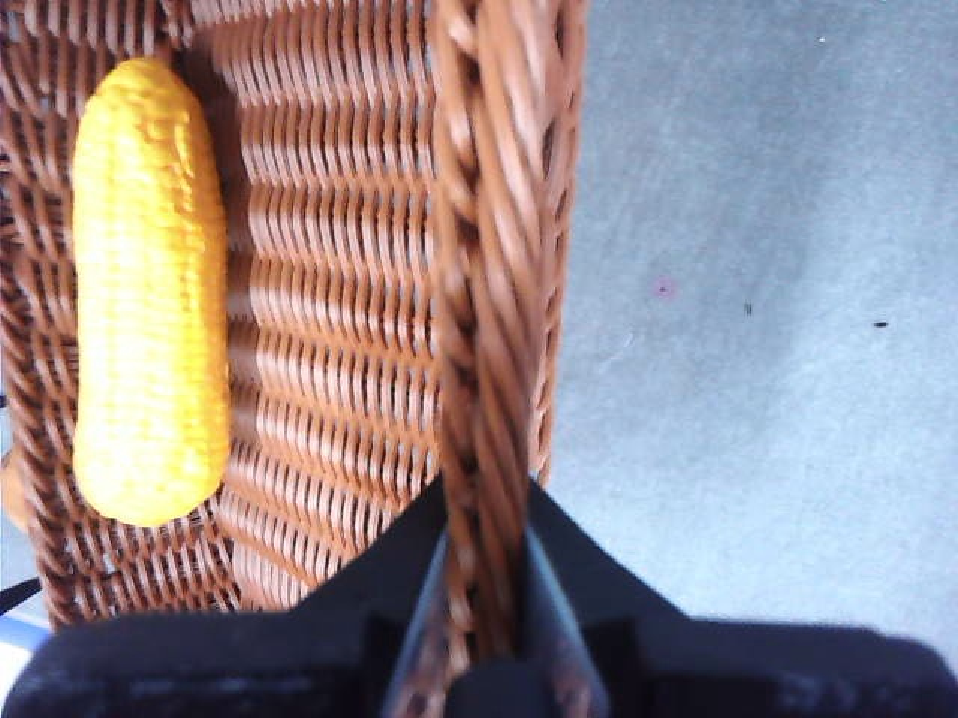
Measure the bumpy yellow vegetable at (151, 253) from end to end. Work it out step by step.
Real size ≈ 14.0 cm
Edge pixels: (151, 60), (151, 524)
Size in pixels = 524 - 60 = 464 px
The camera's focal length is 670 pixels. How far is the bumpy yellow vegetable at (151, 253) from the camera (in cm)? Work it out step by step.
Depth = focal length · real size / size in pixels = 670 · 14.0 / 464 = 20.2 cm
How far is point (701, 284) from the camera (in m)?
0.30
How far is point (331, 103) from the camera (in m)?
0.18
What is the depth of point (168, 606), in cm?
24.3
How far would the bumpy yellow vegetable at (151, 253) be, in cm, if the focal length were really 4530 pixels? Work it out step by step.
Depth = focal length · real size / size in pixels = 4530 · 14.0 / 464 = 136.7 cm
